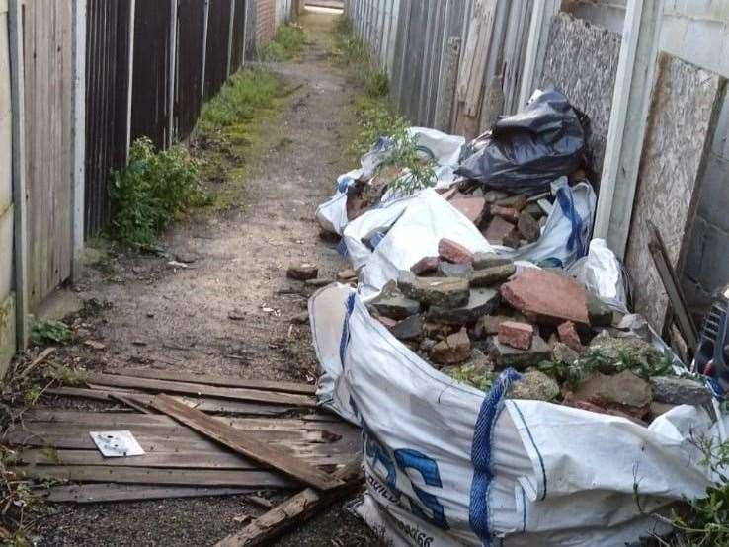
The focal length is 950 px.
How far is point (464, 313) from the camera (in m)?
3.689
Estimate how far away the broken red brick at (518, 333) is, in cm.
343.2
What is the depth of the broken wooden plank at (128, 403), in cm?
417.6
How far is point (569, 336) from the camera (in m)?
3.572
